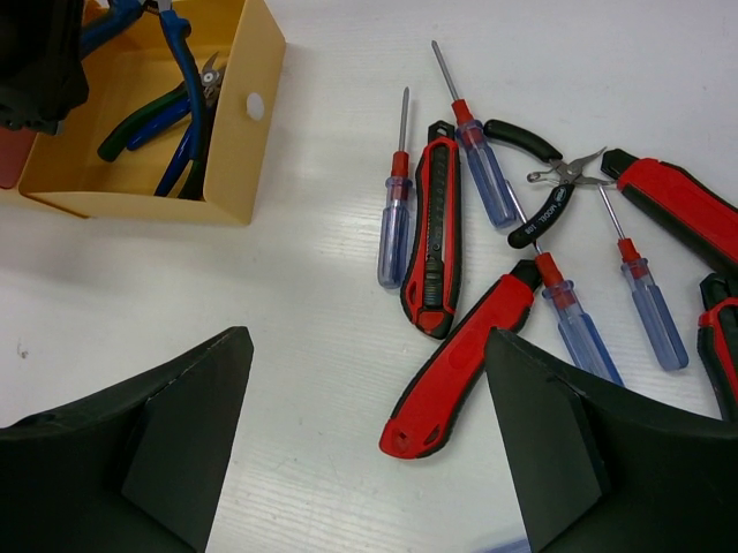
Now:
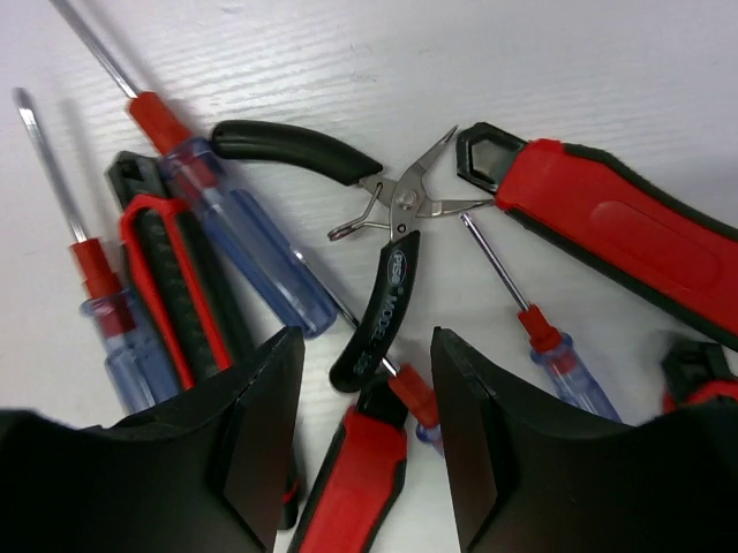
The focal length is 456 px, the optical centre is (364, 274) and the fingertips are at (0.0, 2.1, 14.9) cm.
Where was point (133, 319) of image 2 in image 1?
[407, 195]
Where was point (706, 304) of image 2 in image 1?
[728, 245]
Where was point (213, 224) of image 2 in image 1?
[472, 159]
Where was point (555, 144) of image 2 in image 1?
[654, 161]
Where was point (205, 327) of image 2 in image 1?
[446, 207]
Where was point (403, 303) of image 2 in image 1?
[558, 212]
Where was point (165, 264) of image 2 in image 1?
[437, 171]
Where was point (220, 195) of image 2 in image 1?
[480, 147]
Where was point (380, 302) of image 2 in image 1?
[547, 206]
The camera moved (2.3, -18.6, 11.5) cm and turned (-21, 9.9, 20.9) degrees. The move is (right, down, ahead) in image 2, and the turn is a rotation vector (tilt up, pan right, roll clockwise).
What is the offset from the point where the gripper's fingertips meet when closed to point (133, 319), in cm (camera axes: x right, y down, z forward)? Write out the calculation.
In image 1: (407, 195)
Lens distortion: small
With the camera's turn undone = (407, 195) rotated by (21, -9.9, -20.9) degrees = (260, 8)
Disparity in y = 8 - 319 = -311 px
Pixels from centre = 8 - 274 = -266 px
Depth = (focal length * move down - pixels from centre * move ahead) / disparity = (456 * (-18.6) - (-266) * 11.5) / (-311) = (-8481.6 - (-3059)) / (-311) = -5422.6 / (-311) = 17.4 cm
Right of the camera = (x - centre x) * depth / focal length = (133 - 364) * 17.4 / 456 = -8.8 cm
Down from the camera = (y - centre y) * depth / focal length = (319 - 274) * 17.4 / 456 = 1.7 cm
From the fingertips = (right, down, depth) - fingertips = (-8.8, 1.7, 17.4) - (0.0, 2.1, 14.9) = (-8.8, -0.4, 2.5) cm
Would closing now pinch that exact spot? no
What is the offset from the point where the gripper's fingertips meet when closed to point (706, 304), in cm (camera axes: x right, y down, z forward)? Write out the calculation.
In image 1: (728, 245)
Lens distortion: small
With the camera's turn undone = (728, 245) rotated by (21, -9.9, -20.9) degrees = (591, -42)
Disparity in y = -42 - 304 = -346 px
Pixels from centre = -42 - 274 = -316 px
Depth = (focal length * move down - pixels from centre * move ahead) / disparity = (456 * (-18.6) - (-316) * 11.5) / (-346) = (-8481.6 - (-3634)) / (-346) = -4847.6 / (-346) = 14.0 cm
Right of the camera = (x - centre x) * depth / focal length = (706 - 364) * 14.0 / 456 = 10.5 cm
Down from the camera = (y - centre y) * depth / focal length = (304 - 274) * 14.0 / 456 = 0.9 cm
From the fingertips = (right, down, depth) - fingertips = (10.5, 0.9, 14.0) - (0.0, 2.1, 14.9) = (10.5, -1.2, -0.9) cm
Would closing now pinch that exact spot? no
